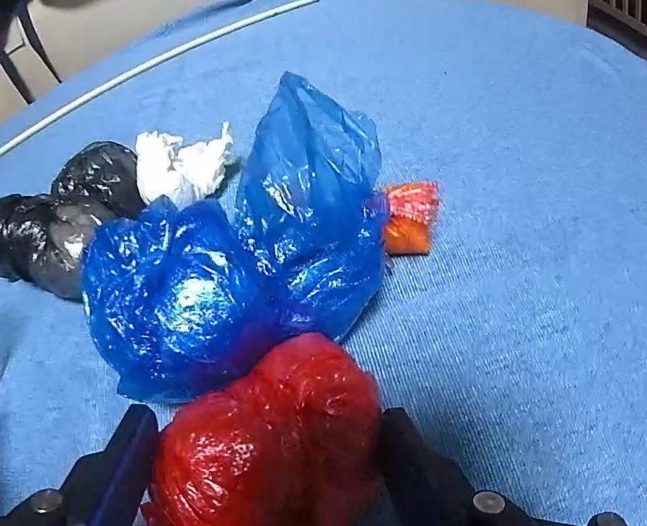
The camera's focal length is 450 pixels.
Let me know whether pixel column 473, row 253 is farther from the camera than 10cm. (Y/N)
Y
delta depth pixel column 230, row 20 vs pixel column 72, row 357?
32.3cm
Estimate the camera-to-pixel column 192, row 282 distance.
12.3cm
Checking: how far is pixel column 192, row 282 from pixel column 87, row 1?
64.1cm
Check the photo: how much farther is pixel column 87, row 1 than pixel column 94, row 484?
44.9cm
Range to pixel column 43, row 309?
21.3cm
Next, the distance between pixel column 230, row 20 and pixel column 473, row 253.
47.9cm
